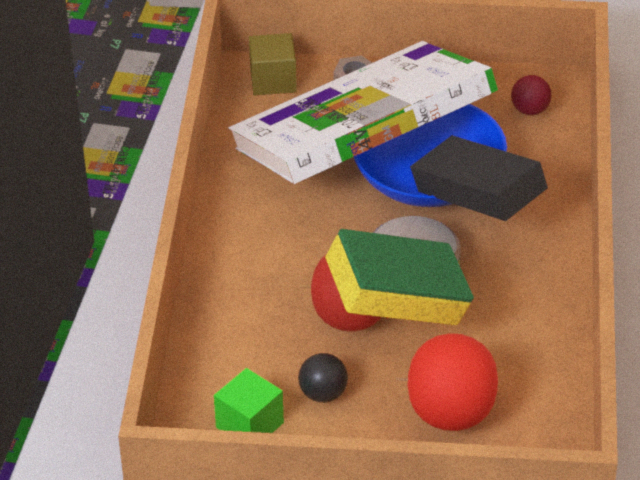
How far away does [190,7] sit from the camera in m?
3.617

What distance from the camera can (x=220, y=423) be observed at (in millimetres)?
1824

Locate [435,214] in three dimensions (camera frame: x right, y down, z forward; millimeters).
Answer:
(109, -24, 2022)

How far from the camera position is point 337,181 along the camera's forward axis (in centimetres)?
205.7

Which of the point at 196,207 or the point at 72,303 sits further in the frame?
the point at 72,303

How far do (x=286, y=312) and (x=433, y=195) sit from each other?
0.177m

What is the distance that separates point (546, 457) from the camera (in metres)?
1.710

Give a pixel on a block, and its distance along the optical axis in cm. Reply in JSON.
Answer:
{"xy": [272, 64], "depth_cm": 212.4}

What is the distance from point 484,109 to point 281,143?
0.806 feet

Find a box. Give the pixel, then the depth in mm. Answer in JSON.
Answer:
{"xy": [479, 177], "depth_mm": 1926}

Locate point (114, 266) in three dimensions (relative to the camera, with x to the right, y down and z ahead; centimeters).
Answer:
(-18.9, 2.4, 198.1)

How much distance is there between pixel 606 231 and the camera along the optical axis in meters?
1.897

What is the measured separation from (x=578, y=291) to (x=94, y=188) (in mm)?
1472

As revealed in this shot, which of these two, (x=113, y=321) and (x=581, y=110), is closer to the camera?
(x=113, y=321)

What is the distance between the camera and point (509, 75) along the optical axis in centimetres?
216.8

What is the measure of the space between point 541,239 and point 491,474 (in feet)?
1.101

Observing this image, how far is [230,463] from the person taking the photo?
174.4 centimetres

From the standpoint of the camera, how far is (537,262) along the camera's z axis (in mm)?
1973

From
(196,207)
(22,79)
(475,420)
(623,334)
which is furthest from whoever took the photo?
(22,79)
